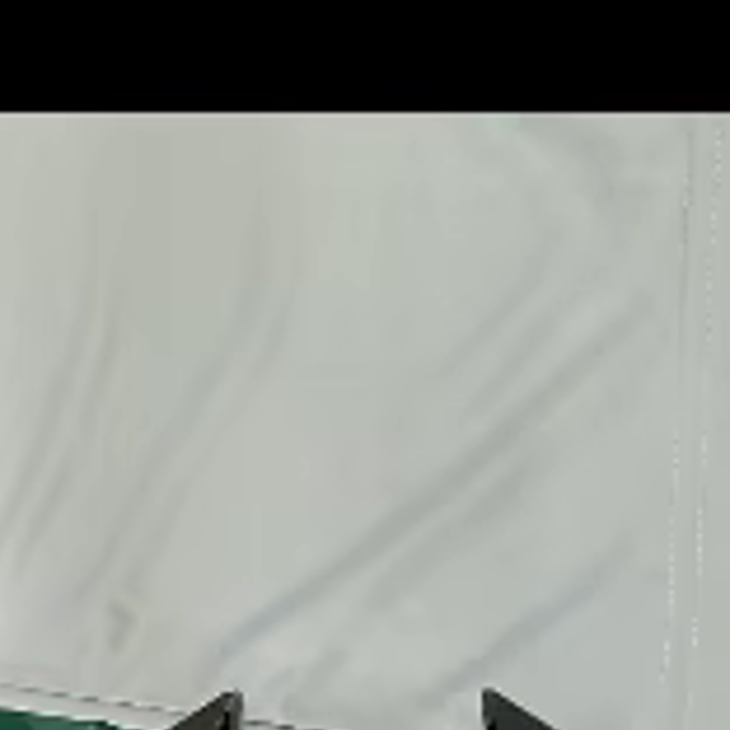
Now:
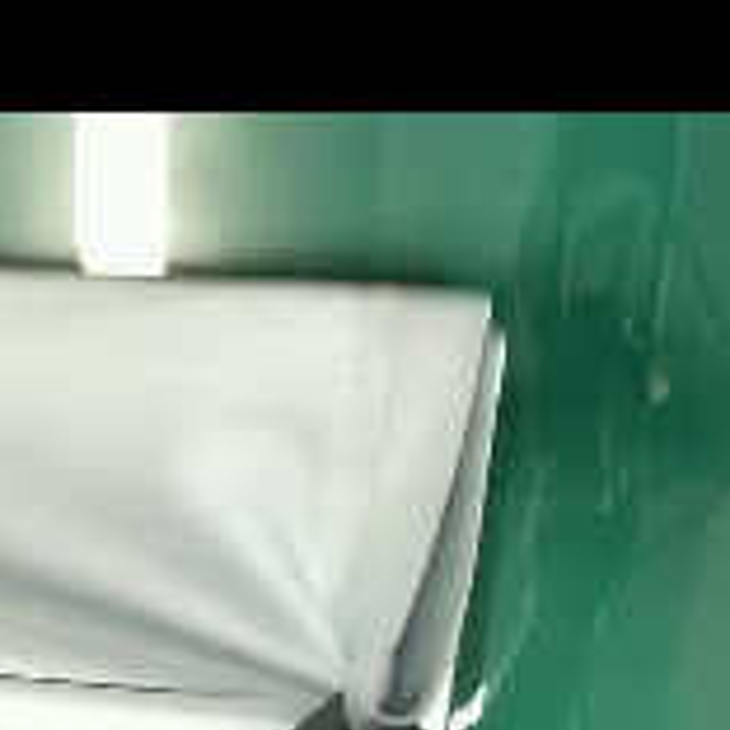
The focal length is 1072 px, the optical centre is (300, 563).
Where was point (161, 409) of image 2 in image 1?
out of view
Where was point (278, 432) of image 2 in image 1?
out of view
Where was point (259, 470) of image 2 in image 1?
out of view
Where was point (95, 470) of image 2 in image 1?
out of view
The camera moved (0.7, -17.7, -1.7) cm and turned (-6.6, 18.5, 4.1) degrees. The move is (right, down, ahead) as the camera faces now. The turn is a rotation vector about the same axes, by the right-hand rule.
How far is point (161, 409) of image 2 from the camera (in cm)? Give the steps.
In image 1: out of view, so can't triangulate
Depth ≈ 24.3 cm
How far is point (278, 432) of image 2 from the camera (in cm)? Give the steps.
In image 1: out of view, so can't triangulate
Depth ≈ 24.0 cm
